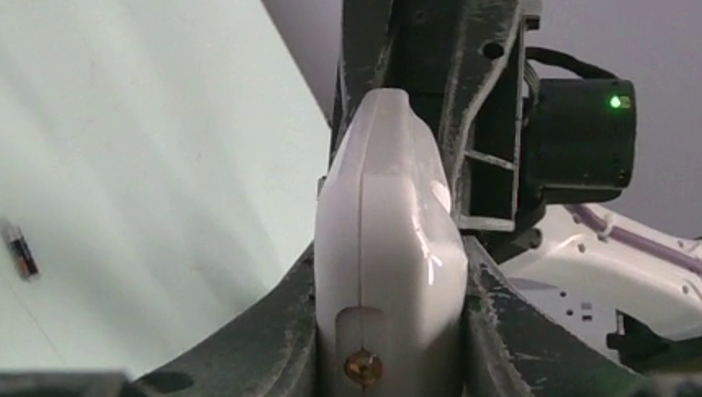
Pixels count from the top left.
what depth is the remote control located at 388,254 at 9.9 centimeters
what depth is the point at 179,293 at 64.9 centimeters
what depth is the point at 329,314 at 9.9 centimeters
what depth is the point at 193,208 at 68.1 centimeters
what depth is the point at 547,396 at 6.6 centimeters
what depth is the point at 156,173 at 65.4 centimeters
